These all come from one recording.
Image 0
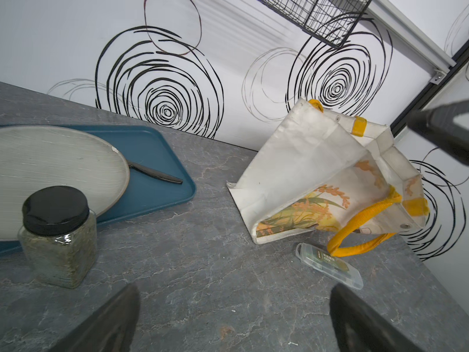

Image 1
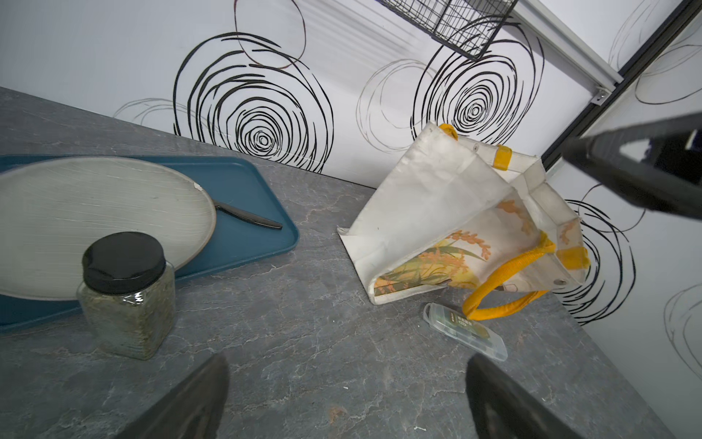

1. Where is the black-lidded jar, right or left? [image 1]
Left.
